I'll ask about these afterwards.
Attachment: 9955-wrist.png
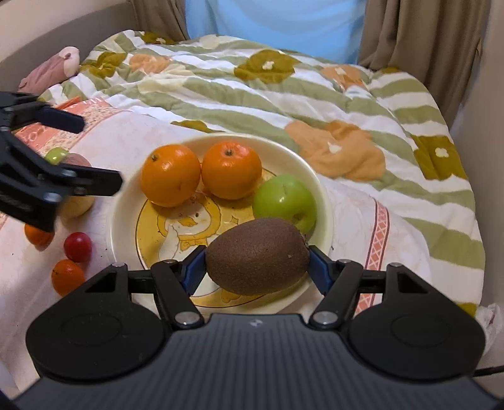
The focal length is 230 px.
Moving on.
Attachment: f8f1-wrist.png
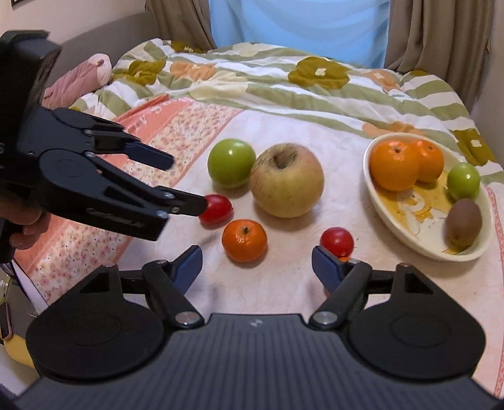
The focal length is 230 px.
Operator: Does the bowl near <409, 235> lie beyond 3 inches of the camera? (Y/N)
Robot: Y
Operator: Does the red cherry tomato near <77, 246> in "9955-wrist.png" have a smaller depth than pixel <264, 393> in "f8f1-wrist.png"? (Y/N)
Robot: N
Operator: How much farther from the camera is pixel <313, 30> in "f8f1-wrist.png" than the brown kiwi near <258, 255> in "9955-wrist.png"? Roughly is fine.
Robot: 41 inches
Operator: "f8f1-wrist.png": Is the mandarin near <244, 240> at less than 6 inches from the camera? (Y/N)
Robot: N
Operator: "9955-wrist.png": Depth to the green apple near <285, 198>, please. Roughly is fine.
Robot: ~7 inches
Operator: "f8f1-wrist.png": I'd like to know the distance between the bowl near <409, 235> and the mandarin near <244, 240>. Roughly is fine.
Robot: ~6 inches
